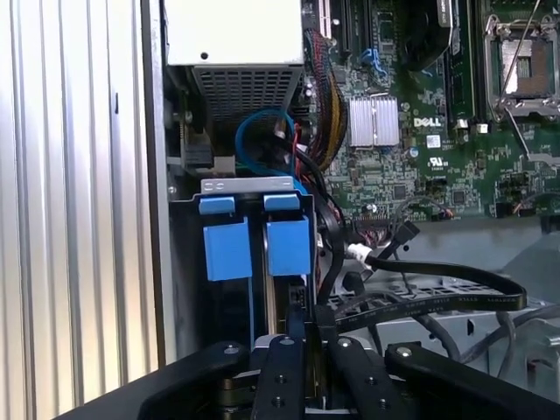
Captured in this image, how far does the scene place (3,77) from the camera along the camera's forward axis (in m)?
0.30

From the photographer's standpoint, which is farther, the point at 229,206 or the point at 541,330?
the point at 541,330

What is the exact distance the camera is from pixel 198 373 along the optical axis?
9.6cm

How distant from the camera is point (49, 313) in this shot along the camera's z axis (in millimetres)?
301

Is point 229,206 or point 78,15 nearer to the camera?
point 229,206

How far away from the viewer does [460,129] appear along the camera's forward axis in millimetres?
317

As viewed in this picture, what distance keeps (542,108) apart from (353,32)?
19.2 cm

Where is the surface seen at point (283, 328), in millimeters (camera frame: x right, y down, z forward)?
(2, 57, 172)

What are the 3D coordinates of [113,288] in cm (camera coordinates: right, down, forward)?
(-14.9, 6.7, 30.7)

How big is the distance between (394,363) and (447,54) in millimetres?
308

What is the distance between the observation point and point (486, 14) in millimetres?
321

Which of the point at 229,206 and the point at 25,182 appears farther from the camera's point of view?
the point at 25,182

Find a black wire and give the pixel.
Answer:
(446, 302)

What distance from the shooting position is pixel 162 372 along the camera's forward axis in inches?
3.77

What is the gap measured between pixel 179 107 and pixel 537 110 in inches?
12.86

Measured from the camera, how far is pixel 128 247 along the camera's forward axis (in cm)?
30.9

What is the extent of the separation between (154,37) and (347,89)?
0.657 feet

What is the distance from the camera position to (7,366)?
0.30 m
